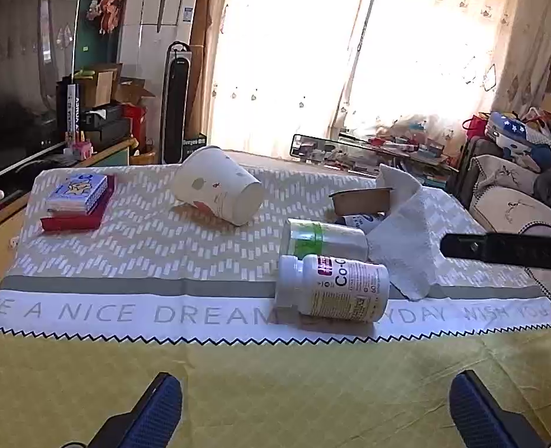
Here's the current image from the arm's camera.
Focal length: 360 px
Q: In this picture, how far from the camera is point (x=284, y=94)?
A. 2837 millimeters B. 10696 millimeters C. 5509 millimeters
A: A
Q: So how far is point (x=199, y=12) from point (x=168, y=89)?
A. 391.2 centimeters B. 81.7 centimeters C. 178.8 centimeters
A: B
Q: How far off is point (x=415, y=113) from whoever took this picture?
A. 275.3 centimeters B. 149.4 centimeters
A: A
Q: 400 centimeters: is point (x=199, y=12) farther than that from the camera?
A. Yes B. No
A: B
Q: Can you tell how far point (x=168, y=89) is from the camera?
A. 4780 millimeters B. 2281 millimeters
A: B
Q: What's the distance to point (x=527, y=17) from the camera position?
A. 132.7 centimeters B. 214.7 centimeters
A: B
